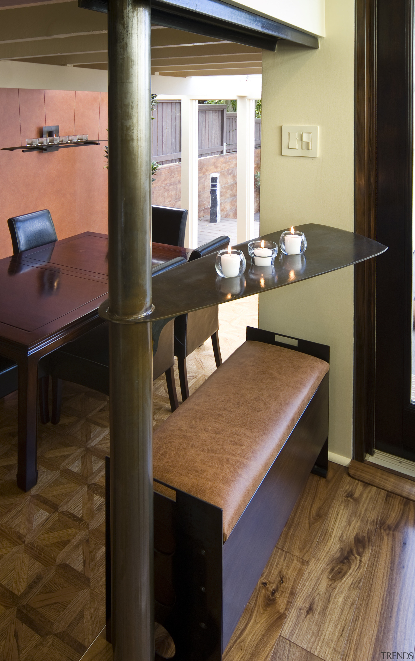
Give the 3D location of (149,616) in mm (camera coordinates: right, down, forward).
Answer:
(-132, 654, 1187)

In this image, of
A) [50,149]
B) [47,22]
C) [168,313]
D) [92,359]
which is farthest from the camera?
[50,149]

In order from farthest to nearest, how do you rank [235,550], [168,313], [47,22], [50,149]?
[50,149]
[47,22]
[235,550]
[168,313]

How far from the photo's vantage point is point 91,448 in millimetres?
2428

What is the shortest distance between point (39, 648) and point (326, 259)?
1.35m

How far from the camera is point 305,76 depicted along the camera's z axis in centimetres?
185

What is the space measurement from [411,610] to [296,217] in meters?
1.38

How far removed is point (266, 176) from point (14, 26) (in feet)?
3.91

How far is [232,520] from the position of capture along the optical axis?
1.25 meters

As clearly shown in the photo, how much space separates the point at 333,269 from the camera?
49.8 inches

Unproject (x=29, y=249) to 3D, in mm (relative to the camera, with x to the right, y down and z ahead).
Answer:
(-1140, -522, 3322)

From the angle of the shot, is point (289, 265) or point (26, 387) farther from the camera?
point (26, 387)

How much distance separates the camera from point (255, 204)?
6195mm

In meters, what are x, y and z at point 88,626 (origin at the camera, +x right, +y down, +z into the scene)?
(-0.35, 0.88, 1.53)

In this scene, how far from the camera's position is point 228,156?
258 inches

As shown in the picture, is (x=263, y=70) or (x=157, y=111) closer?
(x=263, y=70)

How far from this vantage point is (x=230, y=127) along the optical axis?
6.32 metres

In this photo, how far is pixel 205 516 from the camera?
3.90 ft

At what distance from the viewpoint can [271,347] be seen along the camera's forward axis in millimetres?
2057

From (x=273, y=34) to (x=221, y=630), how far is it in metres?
1.52

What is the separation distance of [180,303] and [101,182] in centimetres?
426

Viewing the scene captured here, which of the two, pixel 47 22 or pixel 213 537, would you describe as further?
pixel 47 22

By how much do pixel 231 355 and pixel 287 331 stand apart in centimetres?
26
